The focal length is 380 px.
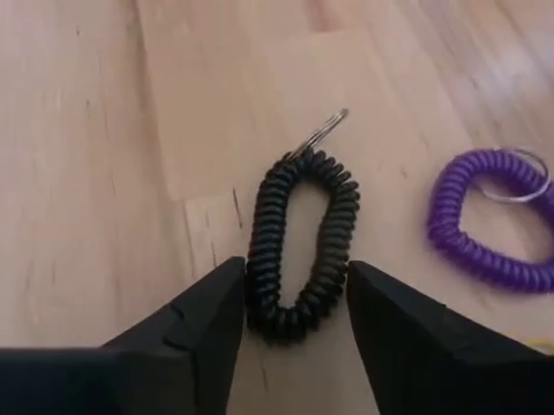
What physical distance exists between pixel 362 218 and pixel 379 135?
33 millimetres

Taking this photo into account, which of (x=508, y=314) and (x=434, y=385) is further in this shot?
(x=508, y=314)

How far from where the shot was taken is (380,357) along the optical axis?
8.4 cm

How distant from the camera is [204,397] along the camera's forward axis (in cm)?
6.6

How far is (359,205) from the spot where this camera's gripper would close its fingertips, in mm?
27

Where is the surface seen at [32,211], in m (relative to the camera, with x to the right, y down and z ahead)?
(-0.067, 0.001, 0.100)

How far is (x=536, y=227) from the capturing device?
12.2 cm

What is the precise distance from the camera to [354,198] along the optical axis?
11.2 cm

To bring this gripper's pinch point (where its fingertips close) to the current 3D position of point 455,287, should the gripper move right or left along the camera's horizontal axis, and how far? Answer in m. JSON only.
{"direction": "right", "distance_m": 0.045}

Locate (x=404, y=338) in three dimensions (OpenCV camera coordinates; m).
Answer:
(0.025, 0.025, 0.073)

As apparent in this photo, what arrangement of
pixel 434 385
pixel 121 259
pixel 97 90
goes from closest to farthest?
pixel 434 385
pixel 121 259
pixel 97 90

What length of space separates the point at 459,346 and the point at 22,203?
0.11 metres

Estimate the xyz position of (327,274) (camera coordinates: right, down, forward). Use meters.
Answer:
(0.013, 0.018, 0.099)

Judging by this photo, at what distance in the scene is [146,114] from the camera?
0.12 meters

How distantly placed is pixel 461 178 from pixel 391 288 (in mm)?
53

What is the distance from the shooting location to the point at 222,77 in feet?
0.42

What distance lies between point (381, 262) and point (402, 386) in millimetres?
41

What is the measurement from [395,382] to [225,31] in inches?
4.94

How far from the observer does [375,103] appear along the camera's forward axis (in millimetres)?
134

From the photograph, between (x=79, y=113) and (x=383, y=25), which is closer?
(x=79, y=113)

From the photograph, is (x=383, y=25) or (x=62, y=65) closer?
(x=62, y=65)

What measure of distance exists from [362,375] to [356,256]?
31 millimetres

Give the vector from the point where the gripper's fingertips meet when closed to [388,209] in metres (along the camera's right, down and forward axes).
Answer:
(0.027, -0.019, 0.008)

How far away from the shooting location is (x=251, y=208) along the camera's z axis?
10.9 centimetres

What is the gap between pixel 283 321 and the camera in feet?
0.31

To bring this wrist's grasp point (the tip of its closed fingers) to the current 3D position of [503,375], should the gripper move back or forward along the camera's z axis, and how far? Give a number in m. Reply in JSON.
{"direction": "back", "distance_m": 0.062}

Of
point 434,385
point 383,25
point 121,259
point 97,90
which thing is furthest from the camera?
point 383,25
